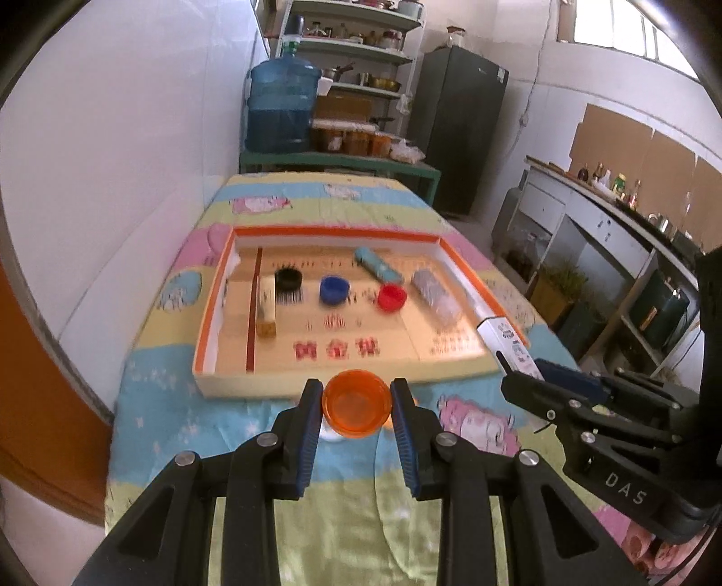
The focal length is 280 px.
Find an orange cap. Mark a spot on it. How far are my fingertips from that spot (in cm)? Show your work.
Where the fingertips would meet: pixel (356, 386), depth ≈ 13.1 cm
Orange cap: pixel (357, 399), depth ≈ 12.3 cm
Forward = object depth − fingertip depth = 12.3 − 13.1 = -0.8 cm
Right of the fingertips ≈ 0.0 cm
Down from the fingertips ≈ 0.4 cm
Straight-line distance = √(forward² + right² + down²) = √((-0.8)² + 0.0² + 0.4²) = 0.9 cm
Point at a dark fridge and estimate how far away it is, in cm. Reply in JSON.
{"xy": [460, 92], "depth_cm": 142.8}
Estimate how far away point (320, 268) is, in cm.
32.5
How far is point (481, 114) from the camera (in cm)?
156.3
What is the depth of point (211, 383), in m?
0.165
